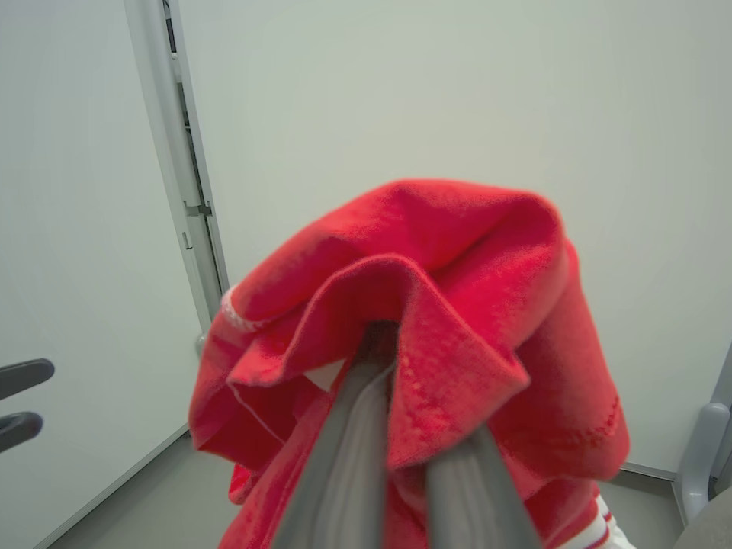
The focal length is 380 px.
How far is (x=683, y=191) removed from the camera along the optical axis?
47.0cm

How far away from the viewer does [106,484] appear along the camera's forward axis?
66.2cm

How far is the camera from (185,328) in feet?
2.55

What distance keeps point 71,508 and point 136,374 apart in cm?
22.4

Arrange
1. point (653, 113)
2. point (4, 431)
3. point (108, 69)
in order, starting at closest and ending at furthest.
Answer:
point (4, 431)
point (653, 113)
point (108, 69)

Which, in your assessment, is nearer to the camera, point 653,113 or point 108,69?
point 653,113

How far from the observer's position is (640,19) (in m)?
0.43

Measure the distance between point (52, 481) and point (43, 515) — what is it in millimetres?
50

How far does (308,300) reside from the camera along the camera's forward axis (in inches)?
3.85

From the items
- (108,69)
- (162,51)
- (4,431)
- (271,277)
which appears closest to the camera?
(271,277)

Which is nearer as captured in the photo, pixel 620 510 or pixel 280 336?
pixel 280 336

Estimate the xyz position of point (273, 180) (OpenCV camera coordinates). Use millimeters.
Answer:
(-180, -184, 746)

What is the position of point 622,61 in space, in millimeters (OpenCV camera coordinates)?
(330, -275, 450)

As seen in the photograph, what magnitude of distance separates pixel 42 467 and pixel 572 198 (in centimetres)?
88.6

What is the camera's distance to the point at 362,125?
630 millimetres

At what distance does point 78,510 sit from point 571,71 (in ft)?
3.30

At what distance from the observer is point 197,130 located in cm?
76.2

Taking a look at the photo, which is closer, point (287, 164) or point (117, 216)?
point (117, 216)

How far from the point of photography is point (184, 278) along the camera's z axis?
2.489ft

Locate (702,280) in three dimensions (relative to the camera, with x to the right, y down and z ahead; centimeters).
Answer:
(48.1, 0.9, 49.3)

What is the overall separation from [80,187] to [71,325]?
208mm

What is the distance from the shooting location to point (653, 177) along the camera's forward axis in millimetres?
480

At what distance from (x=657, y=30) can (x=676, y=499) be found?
2.372 feet
